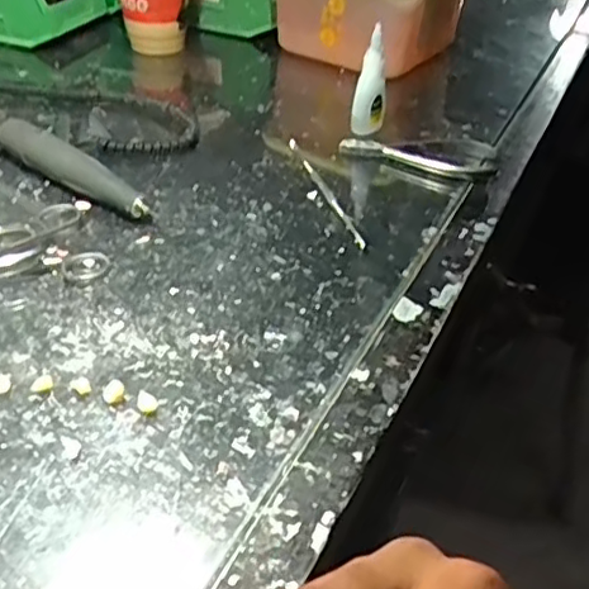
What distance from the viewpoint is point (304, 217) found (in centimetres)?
51.7

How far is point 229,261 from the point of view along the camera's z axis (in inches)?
18.47

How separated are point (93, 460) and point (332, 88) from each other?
513mm

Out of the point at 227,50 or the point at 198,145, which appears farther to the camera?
the point at 227,50

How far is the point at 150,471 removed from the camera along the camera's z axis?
331 mm

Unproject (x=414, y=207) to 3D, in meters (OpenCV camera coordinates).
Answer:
(0.088, -0.064, 0.533)

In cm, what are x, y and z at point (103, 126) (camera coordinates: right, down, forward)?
(-16.6, -14.6, 63.9)

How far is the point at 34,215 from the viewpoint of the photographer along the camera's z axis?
1.630 ft

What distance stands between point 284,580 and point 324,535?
29 mm

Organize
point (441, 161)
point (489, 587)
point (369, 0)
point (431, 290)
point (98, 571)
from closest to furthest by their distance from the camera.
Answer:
point (489, 587)
point (98, 571)
point (431, 290)
point (441, 161)
point (369, 0)

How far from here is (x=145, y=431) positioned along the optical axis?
1.152 ft

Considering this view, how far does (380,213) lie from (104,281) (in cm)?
19.8

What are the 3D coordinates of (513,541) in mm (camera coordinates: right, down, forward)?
(370, 417, 1201)

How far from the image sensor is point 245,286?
446mm

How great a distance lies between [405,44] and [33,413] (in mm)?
541

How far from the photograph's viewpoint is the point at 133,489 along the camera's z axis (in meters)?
0.323

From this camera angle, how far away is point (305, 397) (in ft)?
1.226

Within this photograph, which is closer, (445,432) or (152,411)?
(152,411)

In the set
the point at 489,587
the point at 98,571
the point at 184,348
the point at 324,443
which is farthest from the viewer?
the point at 184,348

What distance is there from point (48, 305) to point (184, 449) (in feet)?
0.456

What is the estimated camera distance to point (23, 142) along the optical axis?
1.764 ft

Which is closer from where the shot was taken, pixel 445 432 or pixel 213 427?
pixel 213 427

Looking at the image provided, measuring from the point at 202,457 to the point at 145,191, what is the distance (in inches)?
10.41
